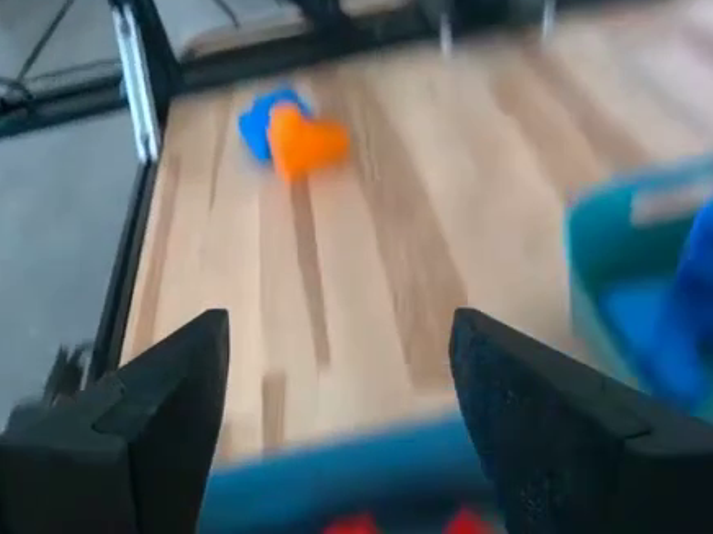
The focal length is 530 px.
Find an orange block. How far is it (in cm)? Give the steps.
Pixel: (308, 141)
Endpoints: (270, 145), (345, 131)
Size in pixels = √((345 - 270)² + (145 - 131)²) = 76 px
Real size ≈ 6.8 cm
Depth = focal length · real size / size in pixels = 530 · 6.8 / 76 = 47.4 cm
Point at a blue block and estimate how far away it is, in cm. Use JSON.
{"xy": [254, 123], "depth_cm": 48.6}
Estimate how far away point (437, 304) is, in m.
0.337
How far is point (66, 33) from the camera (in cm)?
327.4
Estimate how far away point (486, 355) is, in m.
0.087
